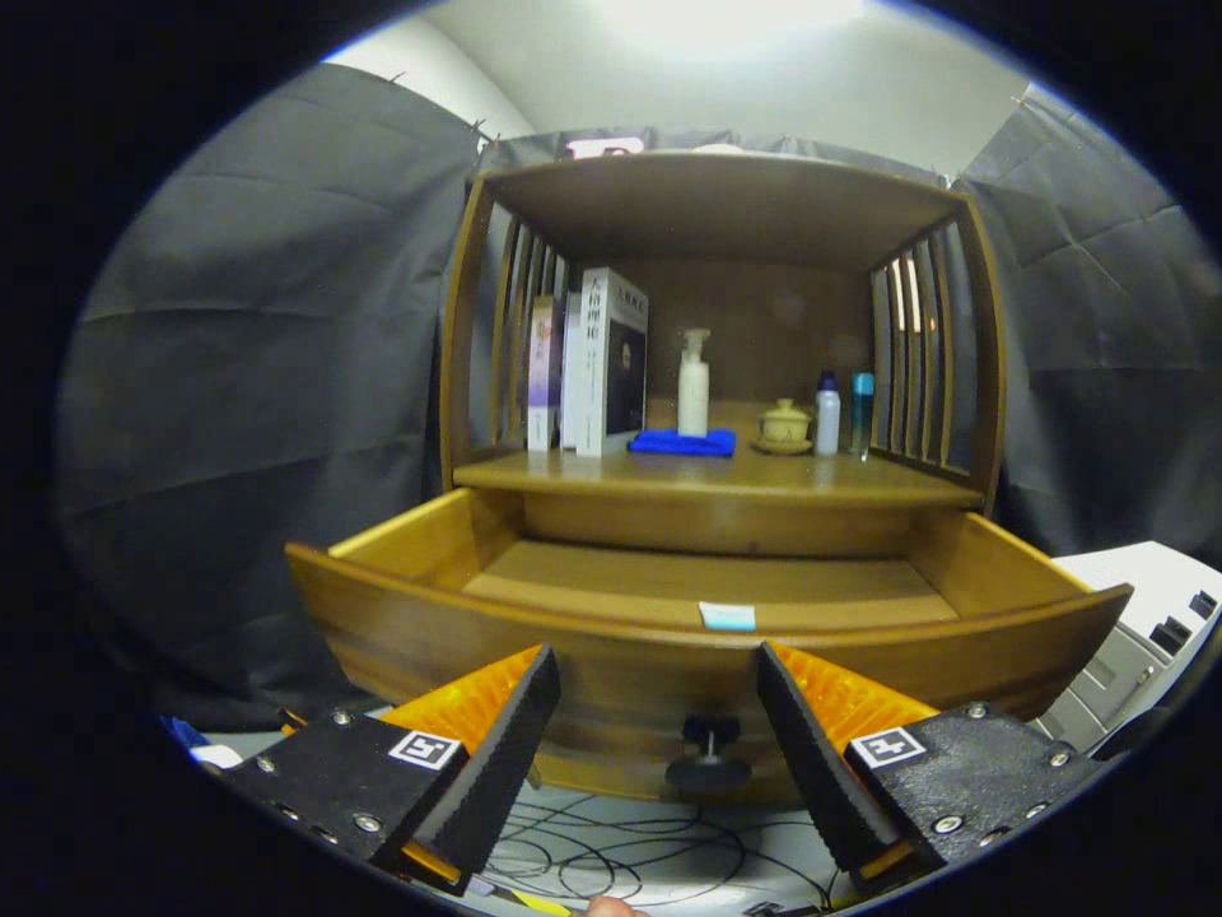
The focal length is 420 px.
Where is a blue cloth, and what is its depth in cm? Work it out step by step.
Pixel: (658, 441)
Endpoints: (630, 442), (735, 442)
Apparent size = 735 - 630 = 105 px
True size ≈ 13.8 cm
Distance = focal length * true size / apparent size = 420 * 13.8 / 105 = 55.2 cm
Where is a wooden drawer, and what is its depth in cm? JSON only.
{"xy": [437, 564], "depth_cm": 32.1}
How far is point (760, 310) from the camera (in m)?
0.64
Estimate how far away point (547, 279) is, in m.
0.55
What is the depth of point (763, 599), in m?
0.37
